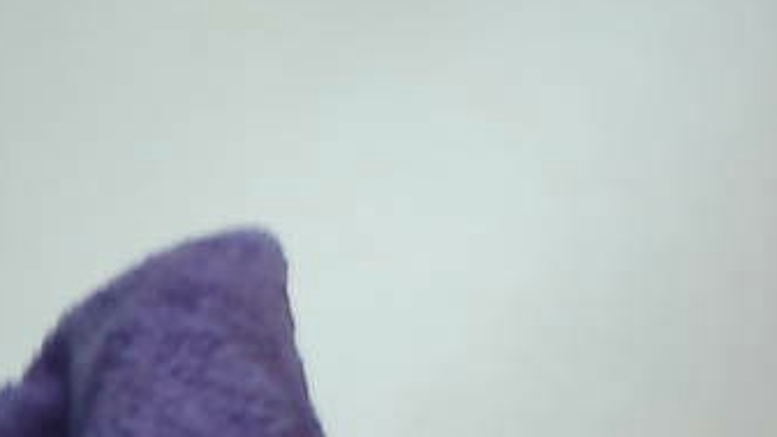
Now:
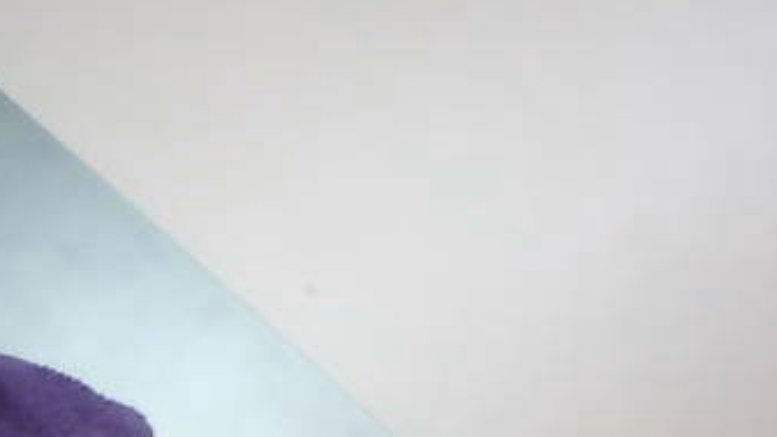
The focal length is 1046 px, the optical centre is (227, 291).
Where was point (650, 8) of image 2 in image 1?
[84, 74]
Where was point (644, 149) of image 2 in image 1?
[47, 220]
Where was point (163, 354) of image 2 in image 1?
out of view
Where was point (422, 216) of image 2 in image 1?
out of view
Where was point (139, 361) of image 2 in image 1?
out of view
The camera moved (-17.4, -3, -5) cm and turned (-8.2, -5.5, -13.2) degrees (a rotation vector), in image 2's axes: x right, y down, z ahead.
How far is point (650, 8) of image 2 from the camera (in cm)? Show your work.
In image 1: (84, 74)
Lens distortion: small
Corrected for the turn = (84, 74) rotated by (8.2, 5.5, 13.2) degrees = (253, -102)
Parallax in x = 253 − 650 = -397 px
Pixels from centre = 253 − 227 = 26 px
Depth = (focal length × move right − pixels from centre × move ahead) / parallax = (1046 × (-17.4) − 26 × (-5)) / (-397) = (-18200.4 − (-130)) / (-397) = -18070.4 / (-397) = 45.5 cm
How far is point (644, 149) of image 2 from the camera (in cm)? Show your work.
In image 1: (47, 220)
Lens distortion: small
Corrected for the turn = (47, 220) rotated by (8.2, 5.5, 13.2) degrees = (184, 41)
Parallax in x = 184 − 644 = -460 px
Pixels from centre = 184 − 227 = -43 px
Depth = (focal length × move right − pixels from centre × move ahead) / parallax = (1046 × (-17.4) − (-43) × (-5)) / (-460) = (-18200.4 − 215) / (-460) = -18415.4 / (-460) = 40.0 cm
